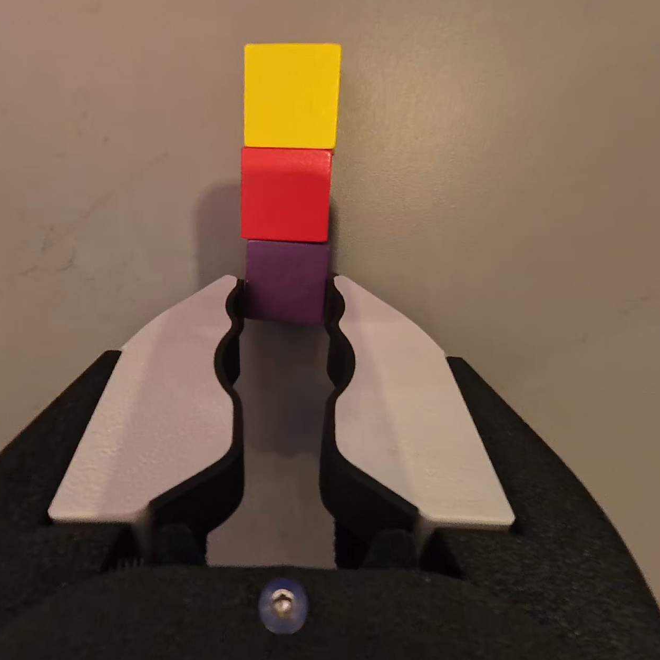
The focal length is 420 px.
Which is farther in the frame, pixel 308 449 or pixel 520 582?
pixel 308 449

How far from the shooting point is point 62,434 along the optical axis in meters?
0.07

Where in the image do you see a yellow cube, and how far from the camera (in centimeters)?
(291, 95), 10.7 centimeters

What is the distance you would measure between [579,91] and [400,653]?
14.9cm

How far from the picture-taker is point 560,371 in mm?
161

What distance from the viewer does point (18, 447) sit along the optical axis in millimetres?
68

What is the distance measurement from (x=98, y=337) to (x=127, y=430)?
0.337 ft

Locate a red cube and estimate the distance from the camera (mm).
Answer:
(285,194), 116 mm

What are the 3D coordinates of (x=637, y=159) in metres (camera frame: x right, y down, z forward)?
(0.092, -0.053, 0.137)

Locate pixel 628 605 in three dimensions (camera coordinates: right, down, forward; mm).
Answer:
(37, 34, 60)

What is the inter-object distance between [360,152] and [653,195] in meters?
0.09

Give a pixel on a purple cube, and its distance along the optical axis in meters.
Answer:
(285, 282), 0.125 meters

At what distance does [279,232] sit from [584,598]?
0.10m

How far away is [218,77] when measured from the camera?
5.03 inches

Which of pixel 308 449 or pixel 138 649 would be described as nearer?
pixel 138 649

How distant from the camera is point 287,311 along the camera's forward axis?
12.8cm

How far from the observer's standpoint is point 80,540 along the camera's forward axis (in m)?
0.06

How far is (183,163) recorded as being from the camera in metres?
0.14

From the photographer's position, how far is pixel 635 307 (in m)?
0.15
